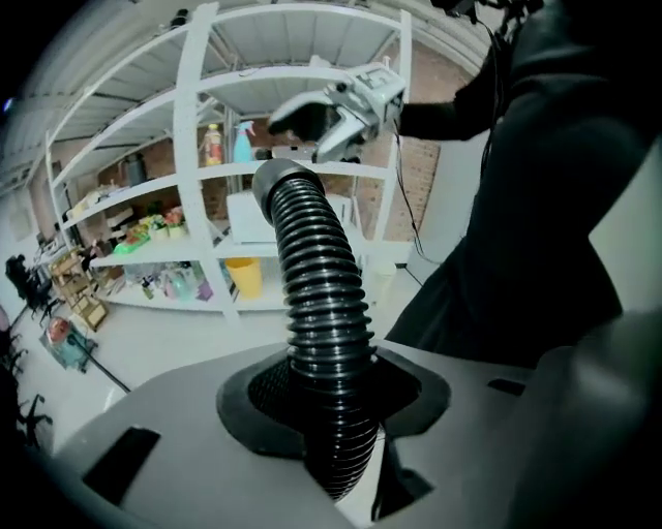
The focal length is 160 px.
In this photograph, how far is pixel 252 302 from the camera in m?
1.019

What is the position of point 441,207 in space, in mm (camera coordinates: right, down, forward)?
(1077, -559, 1321)

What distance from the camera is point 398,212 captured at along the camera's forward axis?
4.972 ft

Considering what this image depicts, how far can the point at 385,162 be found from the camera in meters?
1.271

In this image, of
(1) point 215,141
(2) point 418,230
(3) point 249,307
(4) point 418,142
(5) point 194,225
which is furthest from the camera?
(2) point 418,230

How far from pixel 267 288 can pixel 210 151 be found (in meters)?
0.943

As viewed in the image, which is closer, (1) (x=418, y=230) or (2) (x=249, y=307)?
(2) (x=249, y=307)

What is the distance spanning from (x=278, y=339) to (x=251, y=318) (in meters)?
0.294

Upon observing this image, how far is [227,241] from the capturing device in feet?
2.754

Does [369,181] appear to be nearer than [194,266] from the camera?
No

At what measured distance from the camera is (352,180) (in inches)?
50.78

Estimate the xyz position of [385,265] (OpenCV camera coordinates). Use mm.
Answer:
(441, 13, 1264)

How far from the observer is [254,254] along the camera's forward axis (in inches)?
31.74

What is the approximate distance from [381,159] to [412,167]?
0.358m

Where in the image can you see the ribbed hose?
(316, 299)

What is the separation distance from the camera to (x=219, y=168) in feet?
1.804

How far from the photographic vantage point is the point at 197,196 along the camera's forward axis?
58.4 centimetres

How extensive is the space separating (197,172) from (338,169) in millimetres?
662
